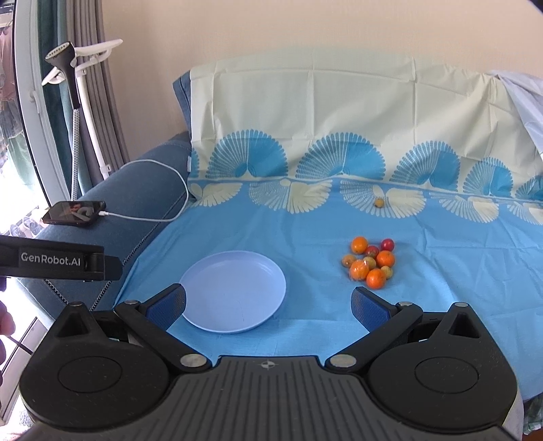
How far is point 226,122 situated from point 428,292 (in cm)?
69.5

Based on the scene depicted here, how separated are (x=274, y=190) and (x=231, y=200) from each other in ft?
0.422

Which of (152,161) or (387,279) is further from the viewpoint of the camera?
(152,161)

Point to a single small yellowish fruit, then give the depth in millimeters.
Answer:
(379, 202), 643 millimeters

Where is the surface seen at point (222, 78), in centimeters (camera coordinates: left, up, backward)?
(14.5, 45.8, -67.5)

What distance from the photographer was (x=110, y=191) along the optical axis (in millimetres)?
502

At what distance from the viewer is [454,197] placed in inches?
25.17

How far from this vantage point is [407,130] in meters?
0.637

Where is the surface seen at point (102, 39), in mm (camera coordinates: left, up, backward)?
(689, 778, -654)

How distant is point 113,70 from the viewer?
2.696 feet

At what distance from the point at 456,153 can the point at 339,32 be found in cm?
52.8

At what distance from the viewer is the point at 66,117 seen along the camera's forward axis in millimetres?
669

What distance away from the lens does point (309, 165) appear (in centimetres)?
73.4

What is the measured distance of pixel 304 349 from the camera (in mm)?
340

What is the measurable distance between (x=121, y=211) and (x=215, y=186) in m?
0.352

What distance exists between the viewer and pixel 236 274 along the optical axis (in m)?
0.480

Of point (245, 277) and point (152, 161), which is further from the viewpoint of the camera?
point (152, 161)

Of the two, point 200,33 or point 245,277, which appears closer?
point 245,277
